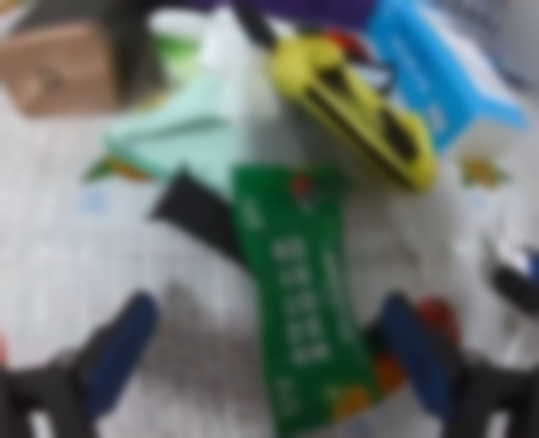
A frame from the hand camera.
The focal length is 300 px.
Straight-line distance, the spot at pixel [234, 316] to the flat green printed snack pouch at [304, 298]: 1.3 in.
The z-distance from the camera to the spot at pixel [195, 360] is 4.6 in.
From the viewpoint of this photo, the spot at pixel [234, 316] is 5.0 in away.
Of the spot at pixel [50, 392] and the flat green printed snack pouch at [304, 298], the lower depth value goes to the spot at pixel [50, 392].
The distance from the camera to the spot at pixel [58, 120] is 5.8 in.
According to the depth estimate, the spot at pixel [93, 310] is 4.5 in from the camera.
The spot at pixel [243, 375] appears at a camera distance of 4.6 in.
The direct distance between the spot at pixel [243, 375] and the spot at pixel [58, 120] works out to 7.1 in.
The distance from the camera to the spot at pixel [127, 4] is 4.8 in.
